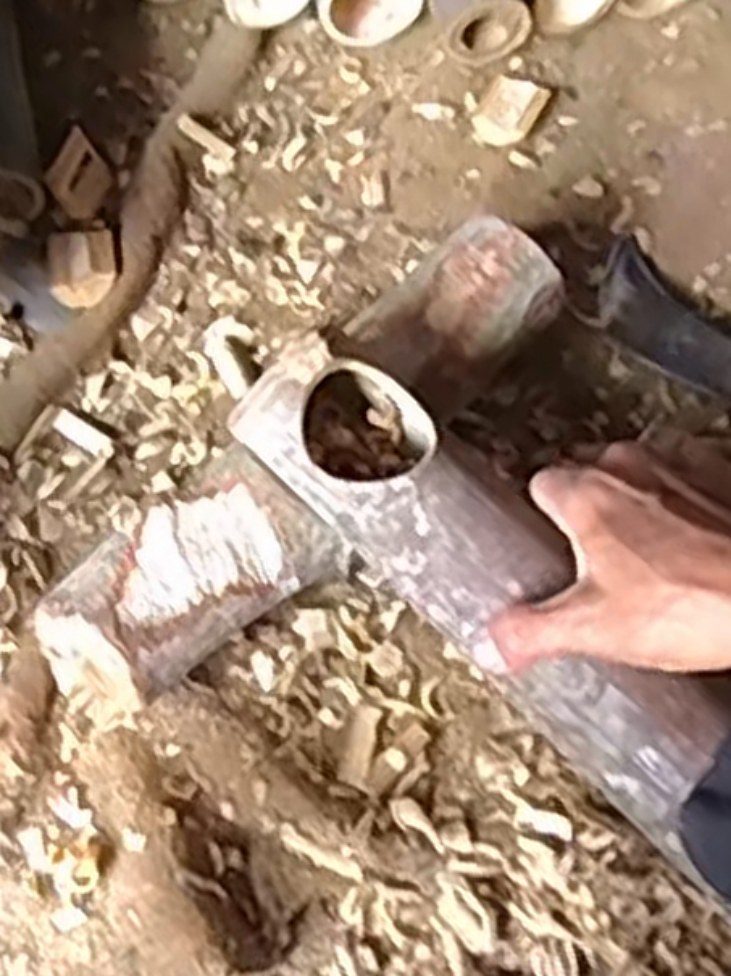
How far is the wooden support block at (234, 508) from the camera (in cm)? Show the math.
Endpoints: (67, 695), (553, 263)
Actual size ≈ 34.2 cm
Size in the image = √((553 − 67)² + (695 − 263)²) = 650 px
Focal length ≈ 1260 px
Distance from the camera = focal length × actual size / size in the image = 1260 × 34.2 / 650 = 66.3 cm
